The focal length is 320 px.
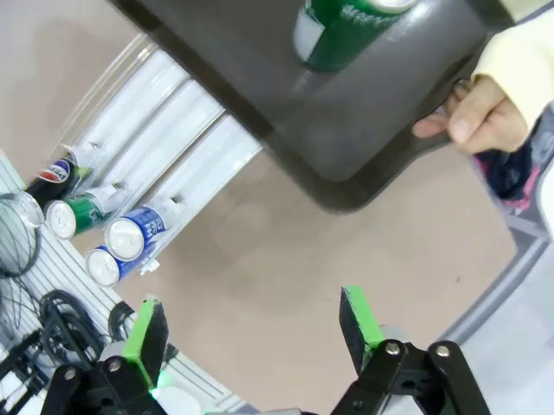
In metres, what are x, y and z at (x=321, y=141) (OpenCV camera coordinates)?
(0.072, -0.109, 0.441)

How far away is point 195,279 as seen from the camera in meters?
0.527

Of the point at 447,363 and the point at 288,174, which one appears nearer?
the point at 447,363

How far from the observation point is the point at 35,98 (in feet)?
1.395

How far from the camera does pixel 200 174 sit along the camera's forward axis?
18.49 inches

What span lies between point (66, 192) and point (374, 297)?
1.603ft

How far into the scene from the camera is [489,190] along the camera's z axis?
41.0 cm

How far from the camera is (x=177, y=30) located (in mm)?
414

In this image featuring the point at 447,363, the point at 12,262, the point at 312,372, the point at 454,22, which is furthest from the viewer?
the point at 12,262

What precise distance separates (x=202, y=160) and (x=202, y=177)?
27mm

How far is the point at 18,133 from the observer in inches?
17.19

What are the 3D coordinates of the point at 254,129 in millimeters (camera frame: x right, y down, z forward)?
(-25, -126, 442)

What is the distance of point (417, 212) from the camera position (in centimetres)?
43.9

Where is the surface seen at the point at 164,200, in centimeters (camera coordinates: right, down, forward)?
(-16.1, -2.5, 45.7)

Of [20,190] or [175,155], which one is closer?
[175,155]

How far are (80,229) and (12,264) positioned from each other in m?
0.526

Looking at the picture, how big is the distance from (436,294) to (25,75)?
32.69 inches

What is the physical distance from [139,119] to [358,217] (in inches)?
14.42

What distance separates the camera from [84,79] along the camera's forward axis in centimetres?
42.2

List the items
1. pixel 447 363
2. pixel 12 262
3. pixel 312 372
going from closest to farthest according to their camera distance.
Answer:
1. pixel 447 363
2. pixel 312 372
3. pixel 12 262

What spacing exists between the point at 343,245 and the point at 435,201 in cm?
15.8

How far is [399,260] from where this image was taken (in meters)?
0.456

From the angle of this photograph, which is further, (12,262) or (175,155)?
(12,262)
